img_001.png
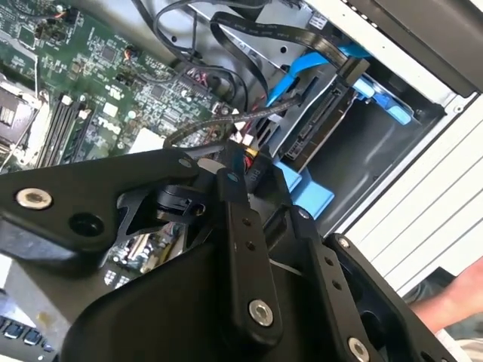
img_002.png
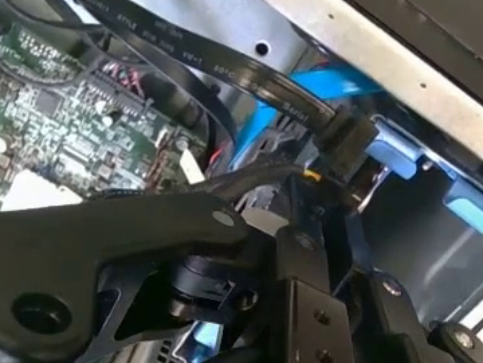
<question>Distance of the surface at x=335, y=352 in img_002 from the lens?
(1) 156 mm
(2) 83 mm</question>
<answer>(2) 83 mm</answer>
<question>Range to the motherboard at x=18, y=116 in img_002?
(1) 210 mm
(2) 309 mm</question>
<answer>(2) 309 mm</answer>
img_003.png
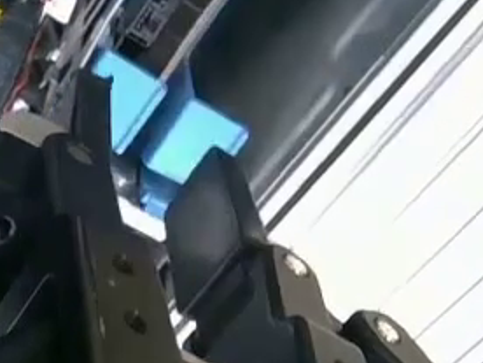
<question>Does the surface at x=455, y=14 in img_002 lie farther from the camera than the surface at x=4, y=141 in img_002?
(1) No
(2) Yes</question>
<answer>(1) No</answer>
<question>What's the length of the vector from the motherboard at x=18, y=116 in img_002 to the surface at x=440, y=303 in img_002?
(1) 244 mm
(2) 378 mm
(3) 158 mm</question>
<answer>(1) 244 mm</answer>
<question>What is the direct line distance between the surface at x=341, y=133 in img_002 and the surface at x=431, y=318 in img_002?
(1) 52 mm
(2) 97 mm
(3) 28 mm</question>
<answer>(2) 97 mm</answer>
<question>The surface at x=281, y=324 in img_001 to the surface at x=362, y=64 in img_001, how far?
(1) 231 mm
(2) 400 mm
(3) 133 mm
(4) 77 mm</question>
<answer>(3) 133 mm</answer>
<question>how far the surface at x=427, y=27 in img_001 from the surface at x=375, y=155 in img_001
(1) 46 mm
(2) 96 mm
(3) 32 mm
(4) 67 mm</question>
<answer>(2) 96 mm</answer>
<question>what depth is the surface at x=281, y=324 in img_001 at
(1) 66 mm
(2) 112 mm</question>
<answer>(1) 66 mm</answer>
